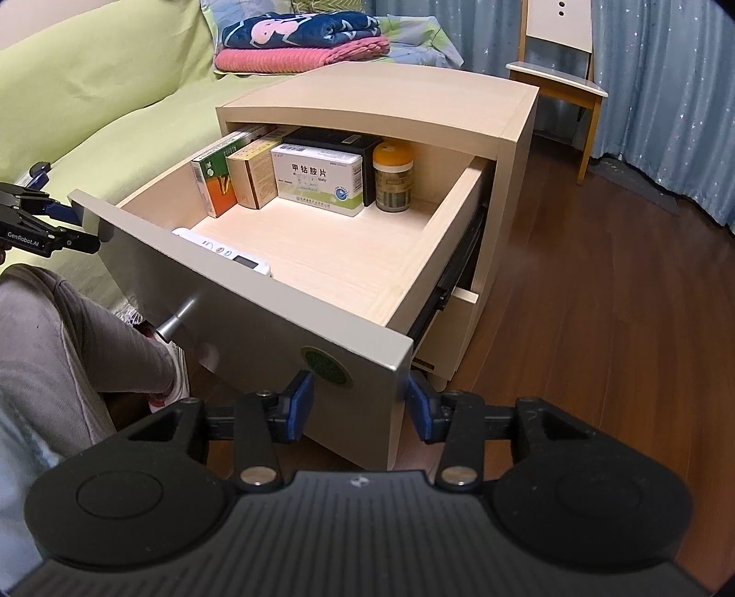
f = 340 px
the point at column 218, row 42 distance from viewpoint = 91.2 centimetres.
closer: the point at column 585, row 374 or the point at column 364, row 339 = The point at column 364, row 339.
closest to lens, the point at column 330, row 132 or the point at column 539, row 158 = The point at column 330, row 132.
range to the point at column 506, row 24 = 112.1 centimetres.
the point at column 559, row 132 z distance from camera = 140.5 centimetres.
